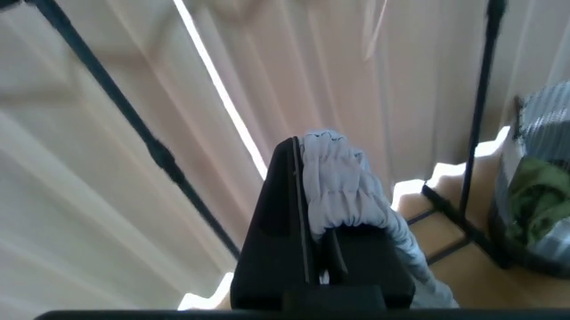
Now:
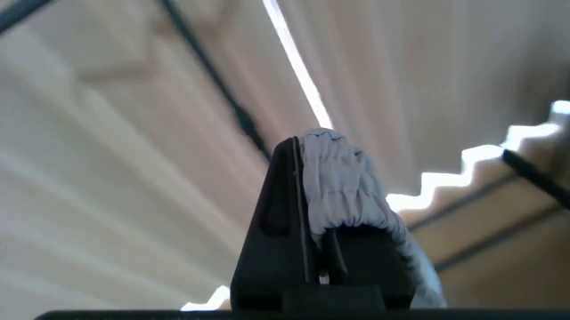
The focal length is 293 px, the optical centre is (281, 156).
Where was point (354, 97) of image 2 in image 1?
[284, 132]
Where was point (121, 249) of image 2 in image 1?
[31, 278]
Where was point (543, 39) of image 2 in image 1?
[450, 93]
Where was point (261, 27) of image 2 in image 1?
[189, 63]
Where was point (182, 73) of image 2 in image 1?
[106, 100]
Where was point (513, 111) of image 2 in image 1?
[432, 152]
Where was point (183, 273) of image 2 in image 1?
[105, 302]
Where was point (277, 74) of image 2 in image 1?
[207, 107]
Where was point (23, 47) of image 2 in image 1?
out of view
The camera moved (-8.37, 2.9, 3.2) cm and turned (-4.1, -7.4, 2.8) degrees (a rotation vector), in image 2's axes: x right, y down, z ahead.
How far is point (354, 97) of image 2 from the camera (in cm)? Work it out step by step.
In image 1: (284, 132)
Lens distortion: small
Without the rotation = (284, 132) rotated by (4.1, 7.4, -2.8) degrees = (321, 109)
Shift in x = 321 - 354 = -33 px
Pixels from centre = 321 - 281 = 40 px
Depth = (focal length · move right - pixels from centre · move ahead) / shift = (293 · (-8.37) - 40 · 3.2) / (-33) = (-2452.41 - 128) / (-33) = -2580.41 / (-33) = 78.2 cm
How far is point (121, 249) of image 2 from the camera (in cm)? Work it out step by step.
In image 1: (31, 278)
Lens distortion: small
Without the rotation = (31, 278) rotated by (4.1, 7.4, -2.8) degrees = (100, 254)
Shift in x = 100 - 121 = -21 px
Pixels from centre = 100 - 281 = -181 px
Depth = (focal length · move right - pixels from centre · move ahead) / shift = (293 · (-8.37) - (-181) · 3.2) / (-21) = (-2452.41 - (-579.2)) / (-21) = -1873.21 / (-21) = 89.2 cm
